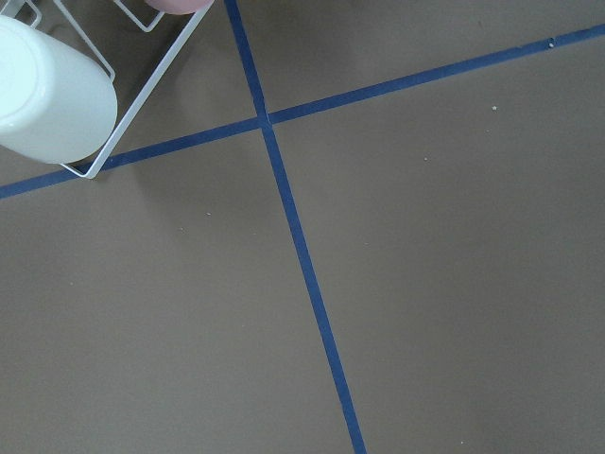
| the point at (306, 165) depth estimate | 38 centimeters |
| depth reading for the point at (299, 326) | 38 centimeters |
| the point at (558, 418) depth | 39 centimeters |
| the point at (59, 20) depth (from camera) | 36 centimeters |
| the point at (180, 206) distance from viewpoint | 37 centimeters |
| the point at (8, 121) camera distance | 21 centimeters |
